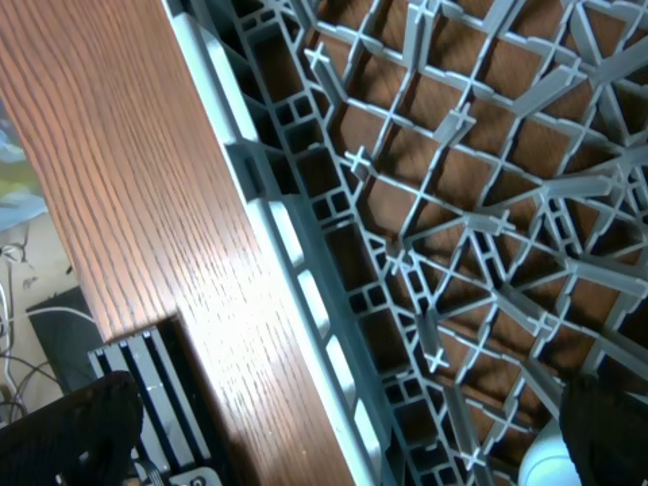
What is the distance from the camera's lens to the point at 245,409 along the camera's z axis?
0.337 m

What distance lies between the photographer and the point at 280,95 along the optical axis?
301 mm

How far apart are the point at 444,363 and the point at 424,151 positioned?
0.142 metres

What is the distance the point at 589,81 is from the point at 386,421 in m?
0.252

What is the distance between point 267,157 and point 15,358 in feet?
4.868

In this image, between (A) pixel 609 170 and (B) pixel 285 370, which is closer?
(A) pixel 609 170

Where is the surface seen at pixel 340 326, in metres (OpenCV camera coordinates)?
(0.011, 0.051, 0.269)

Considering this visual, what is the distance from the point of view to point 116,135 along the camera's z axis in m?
0.336

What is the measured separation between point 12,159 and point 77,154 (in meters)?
0.677

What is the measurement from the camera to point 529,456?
0.795ft

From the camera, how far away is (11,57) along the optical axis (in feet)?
1.133

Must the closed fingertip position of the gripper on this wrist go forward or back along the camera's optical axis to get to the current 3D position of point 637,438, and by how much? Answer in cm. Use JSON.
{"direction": "back", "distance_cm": 2.8}

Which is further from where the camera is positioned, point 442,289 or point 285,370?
point 285,370

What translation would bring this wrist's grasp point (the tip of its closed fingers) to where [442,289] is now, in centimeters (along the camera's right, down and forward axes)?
(7.5, -0.3, 19.5)

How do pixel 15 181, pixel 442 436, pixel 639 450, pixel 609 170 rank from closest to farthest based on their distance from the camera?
pixel 639 450 < pixel 609 170 < pixel 442 436 < pixel 15 181

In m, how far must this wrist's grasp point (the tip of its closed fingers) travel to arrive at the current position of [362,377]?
0.185

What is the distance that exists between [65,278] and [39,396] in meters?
0.383

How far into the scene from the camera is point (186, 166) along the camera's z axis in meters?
0.328

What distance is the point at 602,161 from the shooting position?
0.887 feet

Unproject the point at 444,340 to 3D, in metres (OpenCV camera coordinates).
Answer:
(0.083, 0.067, 0.297)

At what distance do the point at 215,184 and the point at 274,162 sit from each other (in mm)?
62

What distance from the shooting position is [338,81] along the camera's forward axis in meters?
0.286

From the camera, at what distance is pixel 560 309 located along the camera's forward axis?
0.912ft

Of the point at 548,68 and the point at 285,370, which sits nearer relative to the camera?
the point at 548,68

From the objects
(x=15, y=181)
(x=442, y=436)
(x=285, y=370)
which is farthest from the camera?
(x=15, y=181)

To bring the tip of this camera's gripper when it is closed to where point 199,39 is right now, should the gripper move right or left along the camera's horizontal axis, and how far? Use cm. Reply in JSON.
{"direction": "left", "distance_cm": 6.6}

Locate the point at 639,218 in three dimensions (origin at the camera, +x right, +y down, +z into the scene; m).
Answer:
(0.201, -0.016, 0.267)
